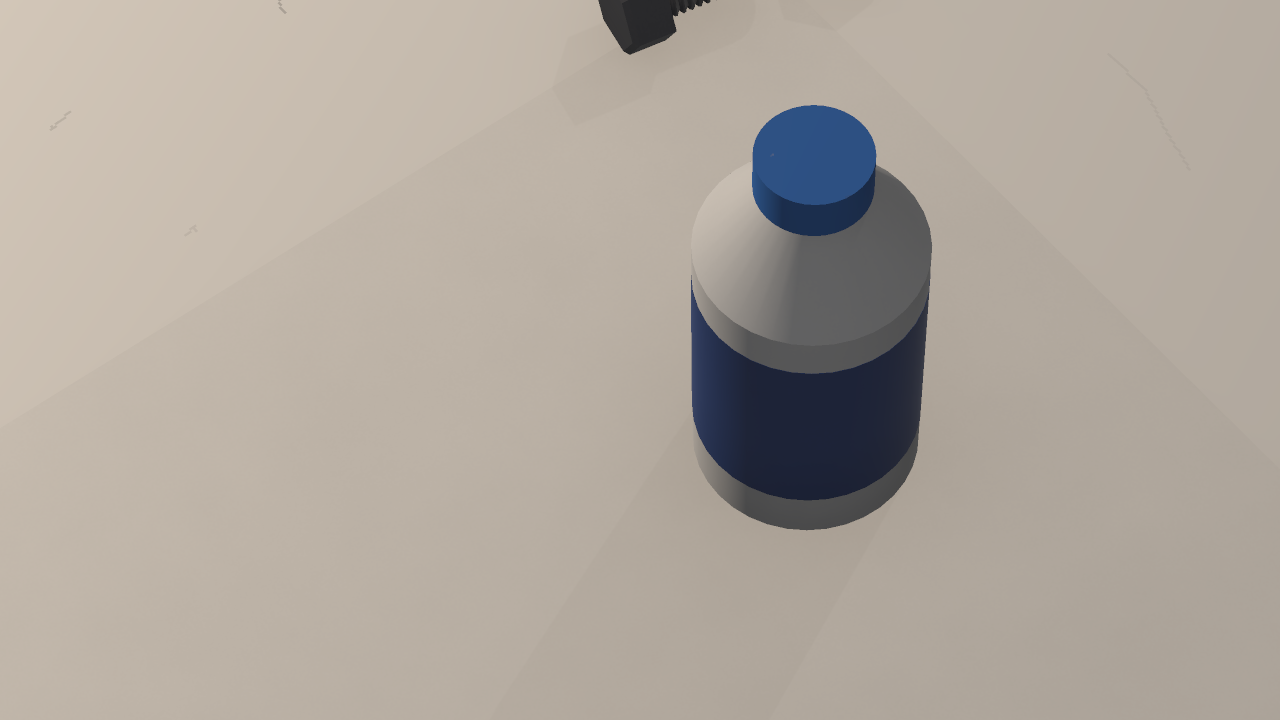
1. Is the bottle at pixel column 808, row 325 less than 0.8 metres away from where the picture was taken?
Nope.
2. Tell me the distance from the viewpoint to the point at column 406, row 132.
1.216 metres.
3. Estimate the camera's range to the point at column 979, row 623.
1.125 metres.
